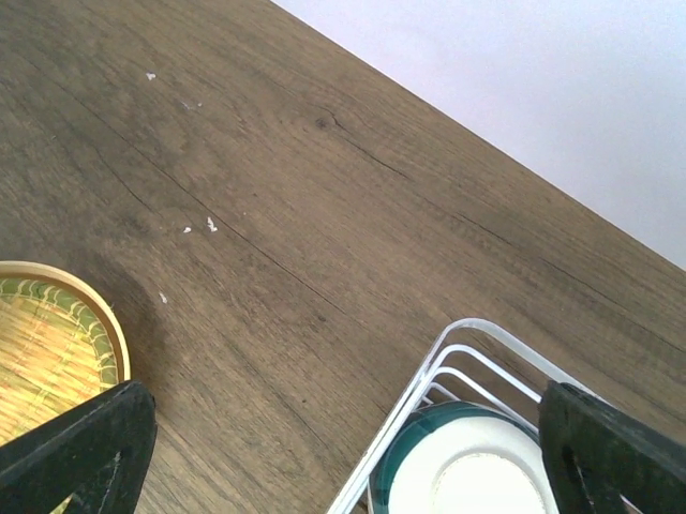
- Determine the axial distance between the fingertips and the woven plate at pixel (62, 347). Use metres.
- 0.156 m.
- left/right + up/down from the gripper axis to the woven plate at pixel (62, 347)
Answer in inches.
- You'd move 7.6 in to the left and 4.1 in down.
